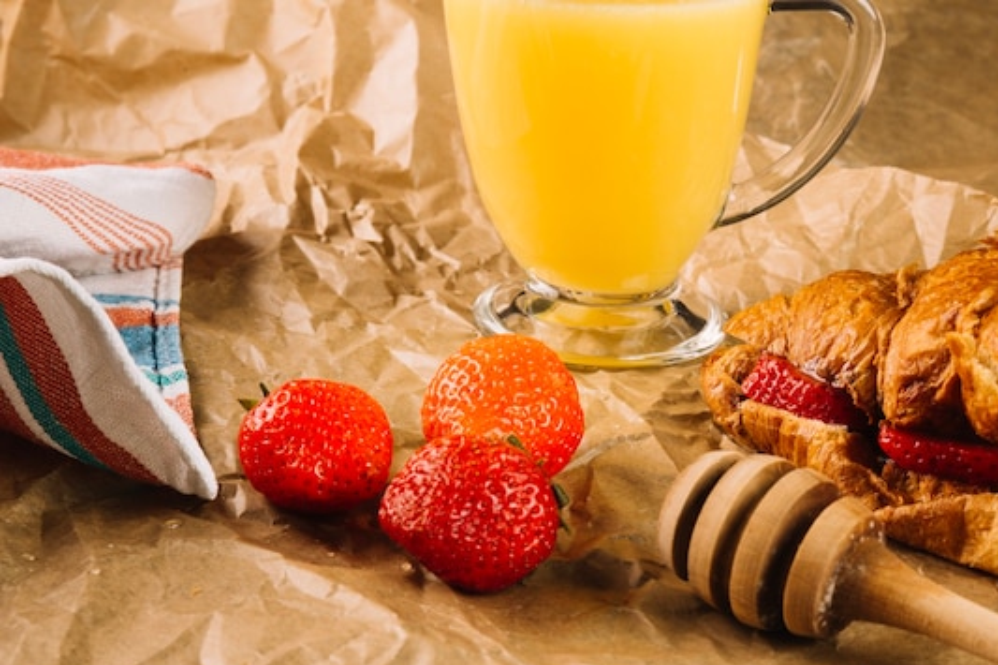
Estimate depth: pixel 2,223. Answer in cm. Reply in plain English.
In camera coordinates, pixel 2,223 has a depth of 48.9cm.
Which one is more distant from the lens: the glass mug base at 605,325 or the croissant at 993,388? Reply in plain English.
Comparing the glass mug base at 605,325 with the croissant at 993,388, the object at greater depth is the glass mug base.
